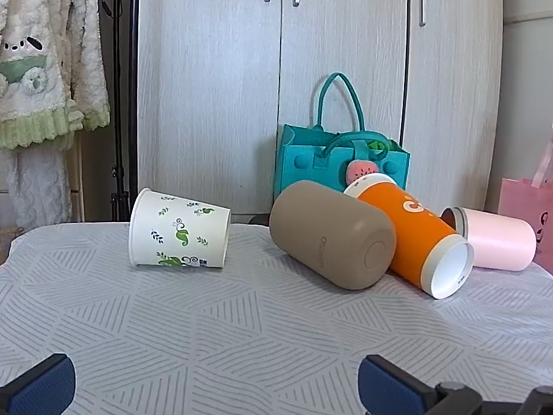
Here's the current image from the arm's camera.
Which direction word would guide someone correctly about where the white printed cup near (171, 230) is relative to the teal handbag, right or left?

Left

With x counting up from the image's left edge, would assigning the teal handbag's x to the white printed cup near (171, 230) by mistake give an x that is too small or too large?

Too large

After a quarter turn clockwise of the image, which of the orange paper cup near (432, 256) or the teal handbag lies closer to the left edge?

The orange paper cup

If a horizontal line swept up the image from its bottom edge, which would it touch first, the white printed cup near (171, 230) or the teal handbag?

The white printed cup

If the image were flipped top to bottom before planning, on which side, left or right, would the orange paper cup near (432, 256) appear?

Right

